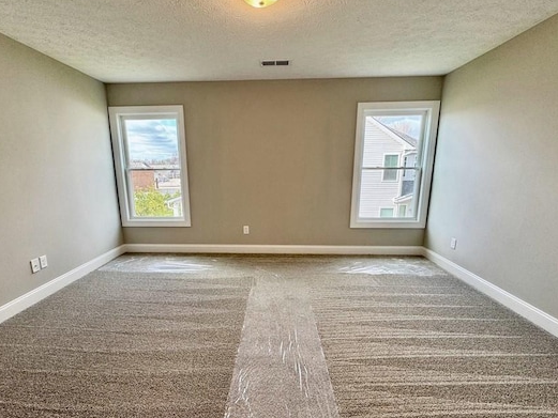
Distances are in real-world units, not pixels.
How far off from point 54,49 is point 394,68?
3.50 m

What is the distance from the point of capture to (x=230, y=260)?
144 inches

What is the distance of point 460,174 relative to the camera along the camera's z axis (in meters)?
3.28

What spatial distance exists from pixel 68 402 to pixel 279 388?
1.14m

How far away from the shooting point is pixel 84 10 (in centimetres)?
193

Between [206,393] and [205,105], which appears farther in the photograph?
[205,105]

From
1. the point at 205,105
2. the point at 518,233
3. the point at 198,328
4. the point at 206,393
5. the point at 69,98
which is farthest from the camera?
the point at 205,105

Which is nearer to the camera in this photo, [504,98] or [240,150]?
[504,98]

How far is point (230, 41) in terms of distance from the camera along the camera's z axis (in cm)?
249

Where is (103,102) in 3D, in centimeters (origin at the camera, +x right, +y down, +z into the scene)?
(-232, -139, 355)

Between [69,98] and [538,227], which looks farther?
[69,98]

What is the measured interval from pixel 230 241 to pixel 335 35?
8.88 ft

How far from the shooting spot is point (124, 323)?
210 cm

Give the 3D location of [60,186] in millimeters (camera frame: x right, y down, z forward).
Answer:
(-2327, -232, 2771)

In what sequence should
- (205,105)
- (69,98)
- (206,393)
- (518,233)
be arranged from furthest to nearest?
(205,105), (69,98), (518,233), (206,393)

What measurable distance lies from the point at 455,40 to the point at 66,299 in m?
4.29

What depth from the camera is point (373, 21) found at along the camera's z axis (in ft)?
7.38

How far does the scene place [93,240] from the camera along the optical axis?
3268mm

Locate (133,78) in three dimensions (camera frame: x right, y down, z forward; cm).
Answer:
(-183, -161, 341)

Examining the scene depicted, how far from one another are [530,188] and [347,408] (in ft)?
7.53

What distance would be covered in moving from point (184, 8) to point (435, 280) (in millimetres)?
3418

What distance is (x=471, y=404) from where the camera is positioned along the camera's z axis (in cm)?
144

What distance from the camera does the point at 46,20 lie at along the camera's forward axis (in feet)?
6.67
